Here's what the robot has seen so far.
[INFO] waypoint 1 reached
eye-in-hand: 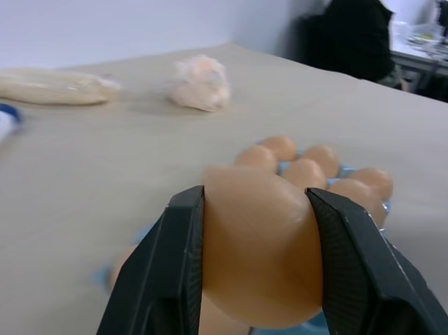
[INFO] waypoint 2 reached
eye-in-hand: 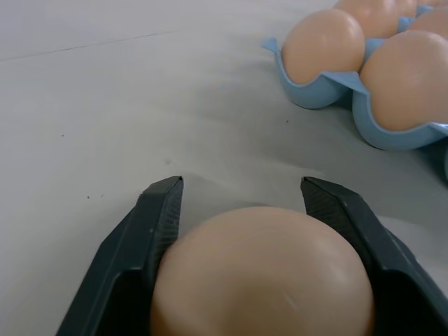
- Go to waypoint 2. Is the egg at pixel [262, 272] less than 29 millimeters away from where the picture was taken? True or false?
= false
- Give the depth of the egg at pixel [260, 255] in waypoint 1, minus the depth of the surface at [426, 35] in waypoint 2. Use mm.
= -25
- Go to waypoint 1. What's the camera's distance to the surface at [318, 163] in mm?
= 311
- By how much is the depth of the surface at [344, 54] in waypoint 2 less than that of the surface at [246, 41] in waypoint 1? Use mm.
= 800
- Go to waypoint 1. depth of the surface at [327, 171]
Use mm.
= 308
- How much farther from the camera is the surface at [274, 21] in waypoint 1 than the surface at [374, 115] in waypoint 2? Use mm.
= 840
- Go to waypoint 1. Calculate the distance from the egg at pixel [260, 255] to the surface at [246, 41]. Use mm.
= 918
